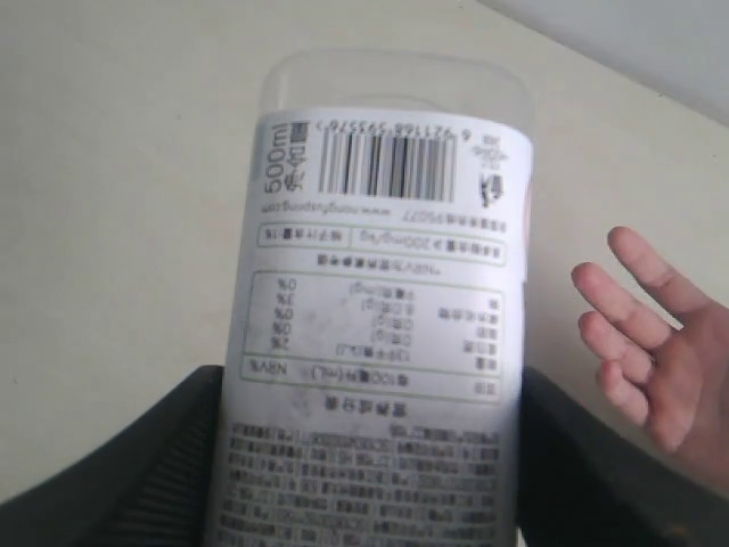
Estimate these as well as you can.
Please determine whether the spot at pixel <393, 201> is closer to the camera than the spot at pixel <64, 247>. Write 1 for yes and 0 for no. 1
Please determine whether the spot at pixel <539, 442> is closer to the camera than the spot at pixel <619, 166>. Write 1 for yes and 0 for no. 1
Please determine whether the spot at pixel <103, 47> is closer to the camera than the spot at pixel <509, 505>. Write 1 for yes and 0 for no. 0
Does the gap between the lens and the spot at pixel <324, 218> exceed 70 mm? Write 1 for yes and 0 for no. 1
